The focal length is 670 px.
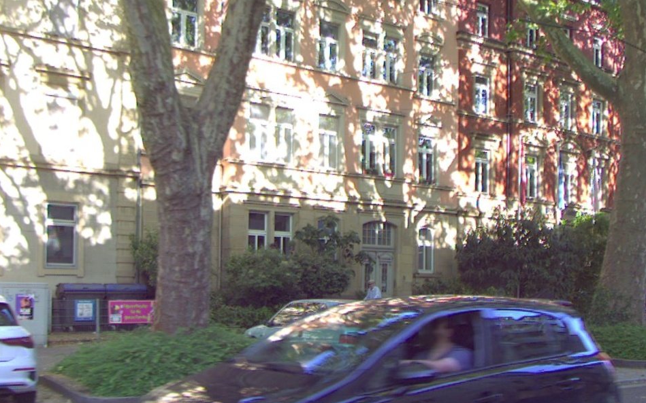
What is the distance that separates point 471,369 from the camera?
14.5ft

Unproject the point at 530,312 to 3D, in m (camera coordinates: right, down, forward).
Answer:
(1.51, 0.80, 5.06)

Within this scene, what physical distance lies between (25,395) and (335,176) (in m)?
18.6

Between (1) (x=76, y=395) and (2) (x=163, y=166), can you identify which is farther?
(2) (x=163, y=166)

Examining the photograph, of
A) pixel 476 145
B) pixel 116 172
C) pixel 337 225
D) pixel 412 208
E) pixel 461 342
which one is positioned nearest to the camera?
pixel 461 342

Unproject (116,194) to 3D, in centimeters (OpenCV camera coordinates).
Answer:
(-659, -24, 2096)

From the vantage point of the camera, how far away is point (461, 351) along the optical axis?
529cm

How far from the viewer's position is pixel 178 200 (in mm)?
9736

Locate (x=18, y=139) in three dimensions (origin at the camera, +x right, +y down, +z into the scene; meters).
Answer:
(-9.05, -1.80, 19.42)

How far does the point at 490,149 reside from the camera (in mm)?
31693

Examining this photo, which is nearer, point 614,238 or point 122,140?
point 614,238

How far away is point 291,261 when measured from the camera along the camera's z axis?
20.9m

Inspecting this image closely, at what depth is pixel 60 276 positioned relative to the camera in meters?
19.1

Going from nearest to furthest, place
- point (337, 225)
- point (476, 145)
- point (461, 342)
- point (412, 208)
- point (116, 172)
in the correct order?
point (461, 342)
point (116, 172)
point (337, 225)
point (412, 208)
point (476, 145)

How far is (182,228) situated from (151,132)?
4.78ft

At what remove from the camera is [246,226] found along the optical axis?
23.2 metres

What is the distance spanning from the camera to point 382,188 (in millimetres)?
26824

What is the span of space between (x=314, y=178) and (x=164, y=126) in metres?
15.6

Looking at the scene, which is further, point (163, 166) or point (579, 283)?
point (579, 283)

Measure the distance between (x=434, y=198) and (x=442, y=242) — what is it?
1872 mm

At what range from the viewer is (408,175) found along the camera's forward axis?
27588 millimetres

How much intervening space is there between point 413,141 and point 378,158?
271 centimetres

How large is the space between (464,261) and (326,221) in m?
7.64
